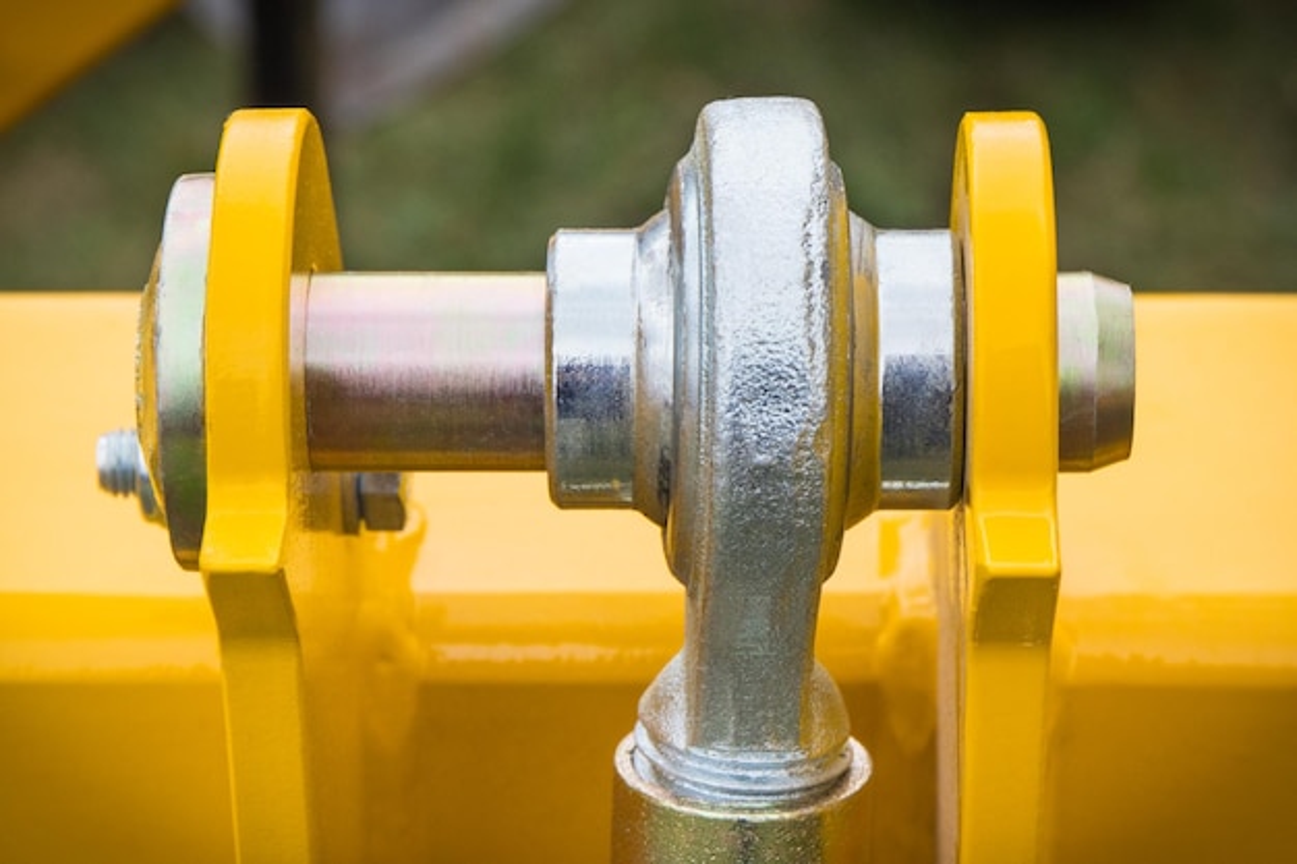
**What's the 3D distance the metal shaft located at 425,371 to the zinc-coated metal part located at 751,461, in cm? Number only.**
4.9

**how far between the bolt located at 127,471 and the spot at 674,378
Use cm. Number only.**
9.8

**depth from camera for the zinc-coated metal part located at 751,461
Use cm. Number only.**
37.8

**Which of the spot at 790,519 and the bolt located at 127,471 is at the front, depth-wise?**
spot at 790,519

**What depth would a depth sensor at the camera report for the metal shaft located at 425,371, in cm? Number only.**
40.3

